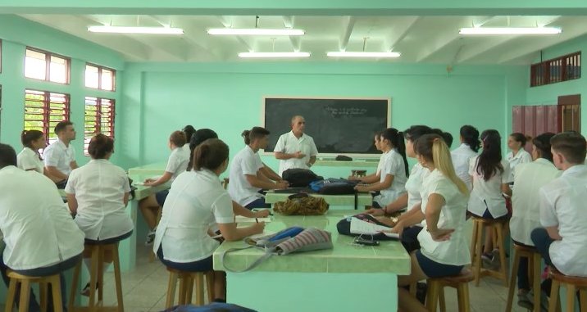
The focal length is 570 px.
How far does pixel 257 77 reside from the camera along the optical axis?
12047 mm

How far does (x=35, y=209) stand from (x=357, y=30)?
7.41 m

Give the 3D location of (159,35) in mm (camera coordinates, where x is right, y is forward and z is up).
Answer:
(-2350, 9984, 2113)

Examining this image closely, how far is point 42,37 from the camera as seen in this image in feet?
28.2

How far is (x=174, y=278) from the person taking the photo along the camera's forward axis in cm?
341

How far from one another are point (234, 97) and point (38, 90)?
4.30m

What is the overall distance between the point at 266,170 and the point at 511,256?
2592mm

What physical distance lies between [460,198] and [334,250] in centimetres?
85

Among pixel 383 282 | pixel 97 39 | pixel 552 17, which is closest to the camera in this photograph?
pixel 383 282

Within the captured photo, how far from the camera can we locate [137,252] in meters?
6.54

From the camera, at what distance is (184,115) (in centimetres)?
1216

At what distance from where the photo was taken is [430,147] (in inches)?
132

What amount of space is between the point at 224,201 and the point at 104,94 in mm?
8849

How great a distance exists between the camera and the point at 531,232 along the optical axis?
3781mm

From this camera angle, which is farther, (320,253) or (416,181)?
(416,181)

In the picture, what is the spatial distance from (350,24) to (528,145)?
4.06 m

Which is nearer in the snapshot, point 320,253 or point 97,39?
point 320,253

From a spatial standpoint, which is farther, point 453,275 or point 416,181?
point 416,181

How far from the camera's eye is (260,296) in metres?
2.70

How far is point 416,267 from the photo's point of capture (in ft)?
10.7

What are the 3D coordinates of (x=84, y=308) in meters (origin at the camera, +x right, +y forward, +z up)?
(-1.58, 4.30, -1.15)

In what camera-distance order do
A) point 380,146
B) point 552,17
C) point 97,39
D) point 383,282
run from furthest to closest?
point 97,39 > point 552,17 > point 380,146 > point 383,282

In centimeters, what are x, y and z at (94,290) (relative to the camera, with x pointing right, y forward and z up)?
(-141, 405, -96)
